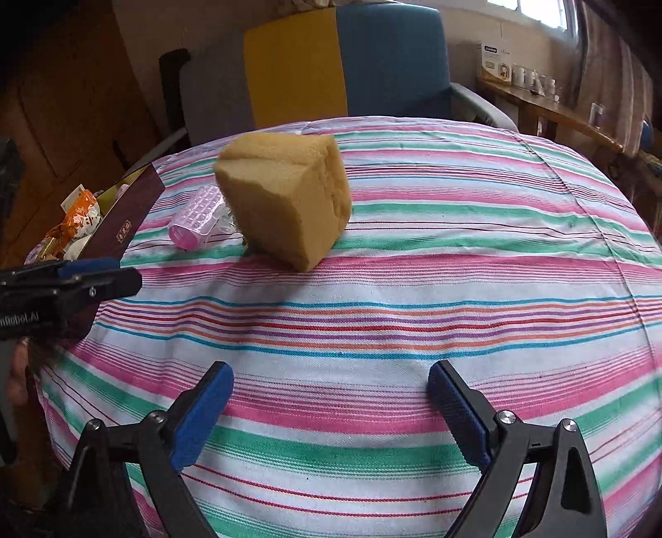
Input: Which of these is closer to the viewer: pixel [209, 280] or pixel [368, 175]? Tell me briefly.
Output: Pixel [209, 280].
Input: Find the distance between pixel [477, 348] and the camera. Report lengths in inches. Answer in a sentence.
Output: It's 4.5 inches away.
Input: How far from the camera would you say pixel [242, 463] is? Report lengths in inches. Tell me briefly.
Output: Looks like 3.7 inches.
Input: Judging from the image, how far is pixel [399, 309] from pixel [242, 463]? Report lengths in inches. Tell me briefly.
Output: Approximately 4.5 inches.
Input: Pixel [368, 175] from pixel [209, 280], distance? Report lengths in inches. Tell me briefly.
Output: About 6.8 inches, straight-line.
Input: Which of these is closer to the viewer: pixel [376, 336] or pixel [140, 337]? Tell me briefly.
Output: pixel [376, 336]
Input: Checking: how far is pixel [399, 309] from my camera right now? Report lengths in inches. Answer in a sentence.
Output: It's roughly 5.3 inches from the lens.
